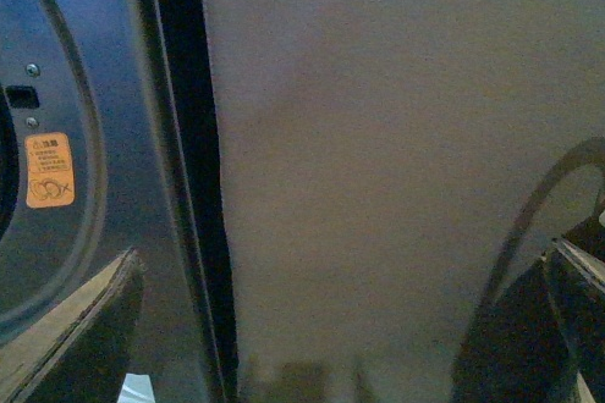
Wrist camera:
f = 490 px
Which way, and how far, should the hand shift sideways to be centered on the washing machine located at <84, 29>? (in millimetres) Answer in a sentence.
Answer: The left-right offset of the washing machine located at <84, 29> with respect to the end effector is 131 mm left.
